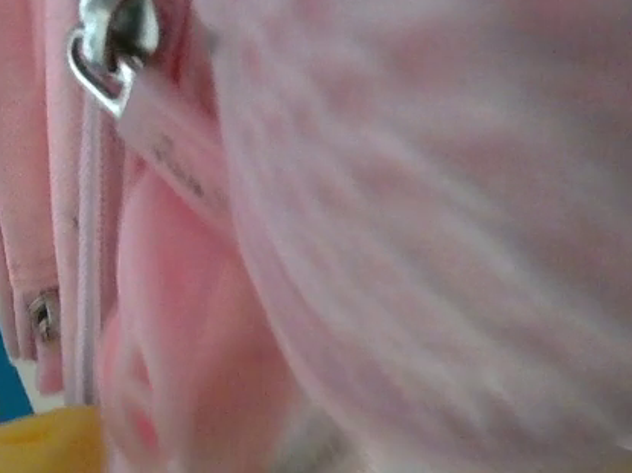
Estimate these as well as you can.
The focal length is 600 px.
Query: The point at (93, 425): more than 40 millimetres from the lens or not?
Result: yes
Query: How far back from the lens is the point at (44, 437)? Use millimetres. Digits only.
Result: 77
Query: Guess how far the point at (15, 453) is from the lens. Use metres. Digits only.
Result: 0.072
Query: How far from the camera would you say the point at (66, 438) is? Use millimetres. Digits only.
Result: 78
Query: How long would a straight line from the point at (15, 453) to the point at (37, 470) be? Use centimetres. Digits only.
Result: 0.5
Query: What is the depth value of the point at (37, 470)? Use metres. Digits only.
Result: 0.070
